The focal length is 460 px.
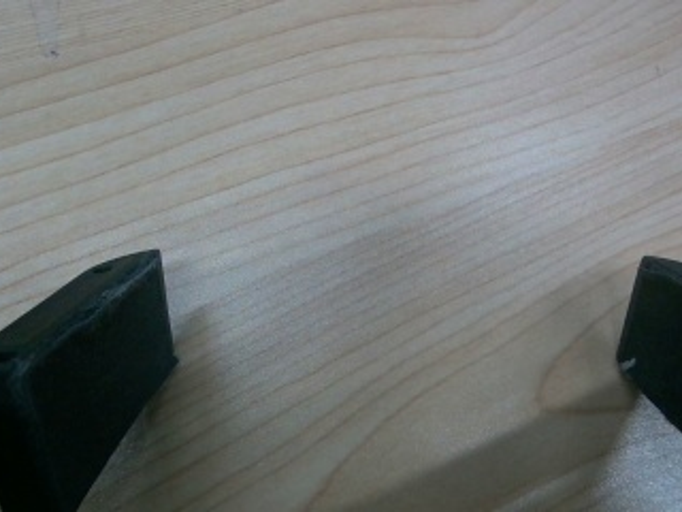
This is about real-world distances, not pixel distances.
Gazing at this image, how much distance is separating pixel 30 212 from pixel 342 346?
8.3 cm

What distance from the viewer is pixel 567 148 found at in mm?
117

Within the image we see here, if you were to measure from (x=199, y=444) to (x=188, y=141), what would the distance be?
0.245ft

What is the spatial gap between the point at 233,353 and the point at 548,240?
0.076 metres

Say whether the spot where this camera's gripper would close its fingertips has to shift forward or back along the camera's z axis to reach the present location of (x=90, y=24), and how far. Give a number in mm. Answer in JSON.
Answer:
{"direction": "forward", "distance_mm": 29}

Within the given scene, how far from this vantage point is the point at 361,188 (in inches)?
4.50

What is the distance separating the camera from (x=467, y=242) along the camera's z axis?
0.352ft

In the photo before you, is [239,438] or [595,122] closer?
[239,438]

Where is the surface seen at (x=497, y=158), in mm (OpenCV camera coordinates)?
(40, -25, 117)

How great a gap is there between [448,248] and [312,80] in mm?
62

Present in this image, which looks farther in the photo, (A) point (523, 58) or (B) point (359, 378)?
(A) point (523, 58)

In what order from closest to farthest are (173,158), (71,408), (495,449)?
(71,408) < (495,449) < (173,158)

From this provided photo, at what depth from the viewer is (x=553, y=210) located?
4.33 inches

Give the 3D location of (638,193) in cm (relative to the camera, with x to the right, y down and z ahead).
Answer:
(7.3, -1.5, 11.1)

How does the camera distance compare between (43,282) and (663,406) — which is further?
(43,282)

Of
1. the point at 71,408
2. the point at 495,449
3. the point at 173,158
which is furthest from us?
the point at 173,158

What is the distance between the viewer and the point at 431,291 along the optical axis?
0.103 m

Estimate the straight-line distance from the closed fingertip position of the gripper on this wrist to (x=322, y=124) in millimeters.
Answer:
47

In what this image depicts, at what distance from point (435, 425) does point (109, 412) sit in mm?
58

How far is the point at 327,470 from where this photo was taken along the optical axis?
88 millimetres

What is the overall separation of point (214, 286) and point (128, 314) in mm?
32

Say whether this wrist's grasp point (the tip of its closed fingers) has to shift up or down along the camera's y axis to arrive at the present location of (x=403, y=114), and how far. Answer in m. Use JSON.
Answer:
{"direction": "up", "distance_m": 0.046}

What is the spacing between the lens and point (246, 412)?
9.3 centimetres

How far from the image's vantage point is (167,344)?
9.1 cm

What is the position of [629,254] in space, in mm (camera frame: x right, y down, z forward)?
(67, 0, 105)

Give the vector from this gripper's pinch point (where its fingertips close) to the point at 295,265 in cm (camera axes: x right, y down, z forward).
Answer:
(-2.3, -0.5, -0.7)

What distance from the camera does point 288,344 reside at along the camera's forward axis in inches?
3.88
